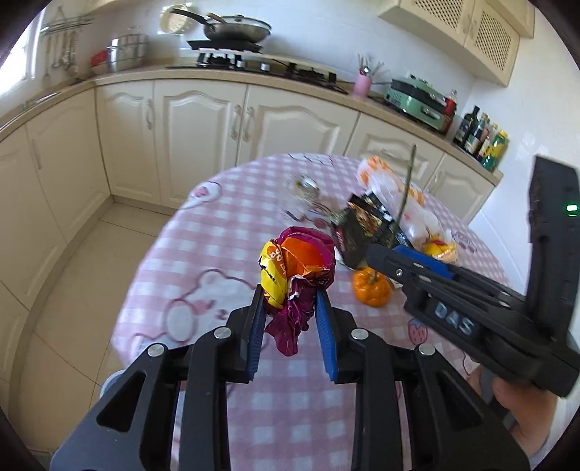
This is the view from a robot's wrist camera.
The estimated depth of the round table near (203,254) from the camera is 19 cm.
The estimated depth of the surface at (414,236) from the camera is 23 cm.
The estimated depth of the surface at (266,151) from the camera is 84 cm.
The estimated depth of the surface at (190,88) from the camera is 66 cm.
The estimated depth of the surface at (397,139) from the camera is 73 cm.
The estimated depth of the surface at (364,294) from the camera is 19 cm.
